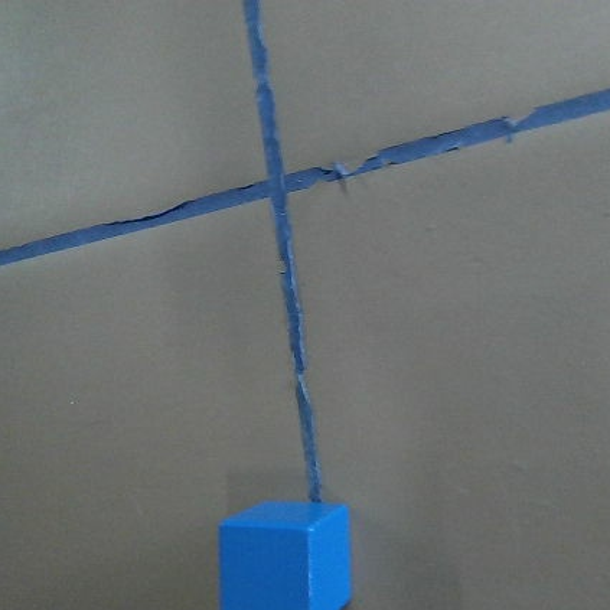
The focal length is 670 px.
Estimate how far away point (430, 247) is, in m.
0.34
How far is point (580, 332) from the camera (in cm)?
31.4
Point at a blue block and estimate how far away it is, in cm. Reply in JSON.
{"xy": [284, 551], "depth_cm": 30.8}
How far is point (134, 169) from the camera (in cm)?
40.0
